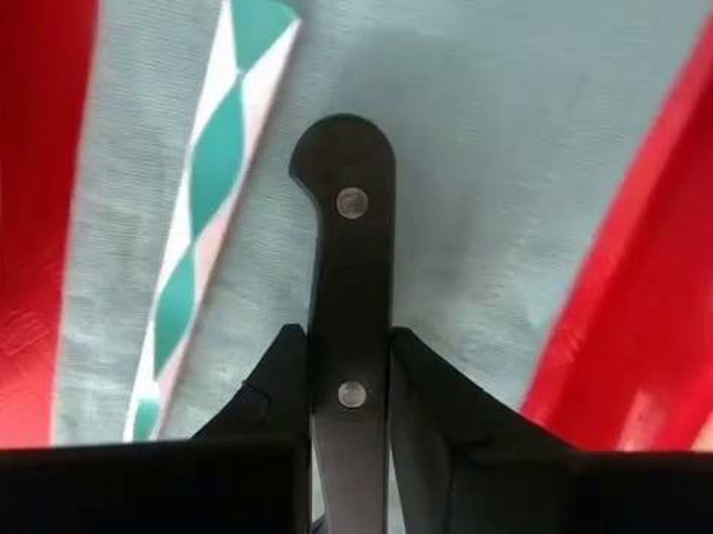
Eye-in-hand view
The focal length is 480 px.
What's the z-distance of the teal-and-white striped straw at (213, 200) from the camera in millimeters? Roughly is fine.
around 110 millimetres
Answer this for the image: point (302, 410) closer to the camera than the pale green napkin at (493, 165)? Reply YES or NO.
YES
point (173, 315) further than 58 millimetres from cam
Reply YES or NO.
YES
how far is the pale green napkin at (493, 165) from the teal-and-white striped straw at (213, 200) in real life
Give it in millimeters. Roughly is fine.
around 64 millimetres
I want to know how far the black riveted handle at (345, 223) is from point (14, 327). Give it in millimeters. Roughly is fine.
around 91 millimetres
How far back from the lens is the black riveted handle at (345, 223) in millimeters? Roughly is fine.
around 101 millimetres
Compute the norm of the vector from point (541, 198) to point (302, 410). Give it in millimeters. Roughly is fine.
around 76 millimetres
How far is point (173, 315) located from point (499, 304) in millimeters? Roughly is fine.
around 81 millimetres
